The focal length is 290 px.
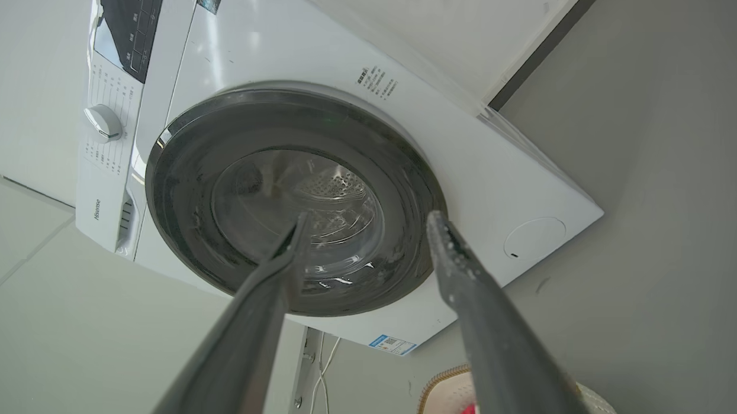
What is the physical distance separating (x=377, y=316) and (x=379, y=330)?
0.063 metres

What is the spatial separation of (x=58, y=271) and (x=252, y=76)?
1343mm

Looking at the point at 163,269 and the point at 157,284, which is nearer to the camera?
the point at 163,269

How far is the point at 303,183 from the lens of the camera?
1.727ft

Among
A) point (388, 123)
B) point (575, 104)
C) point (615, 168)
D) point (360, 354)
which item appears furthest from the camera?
point (360, 354)

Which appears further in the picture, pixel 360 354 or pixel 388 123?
pixel 360 354

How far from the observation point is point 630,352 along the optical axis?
1.393ft

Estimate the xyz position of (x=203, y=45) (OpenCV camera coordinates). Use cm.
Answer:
(-21.3, -20.9, 36.4)

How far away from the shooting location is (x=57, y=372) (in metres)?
0.996

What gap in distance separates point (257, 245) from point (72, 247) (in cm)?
110.4

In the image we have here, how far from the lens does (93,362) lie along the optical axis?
42.12 inches

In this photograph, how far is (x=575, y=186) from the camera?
20.03 inches

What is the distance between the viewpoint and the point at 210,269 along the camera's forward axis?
1.827ft

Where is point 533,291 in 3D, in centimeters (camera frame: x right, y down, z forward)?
(34.8, 17.8, 61.2)

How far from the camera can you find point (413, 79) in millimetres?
379

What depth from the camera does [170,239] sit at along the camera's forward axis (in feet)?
1.675

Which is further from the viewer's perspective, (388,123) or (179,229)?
(179,229)

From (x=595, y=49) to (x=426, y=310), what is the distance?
0.805 m

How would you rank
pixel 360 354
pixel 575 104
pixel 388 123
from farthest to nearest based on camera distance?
pixel 360 354 → pixel 575 104 → pixel 388 123

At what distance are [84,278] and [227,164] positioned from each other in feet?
3.931

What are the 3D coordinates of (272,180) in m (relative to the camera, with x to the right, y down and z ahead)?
(-0.171, -0.048, 0.511)

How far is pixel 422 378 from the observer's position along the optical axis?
0.774 meters

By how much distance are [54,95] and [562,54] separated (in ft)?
4.997
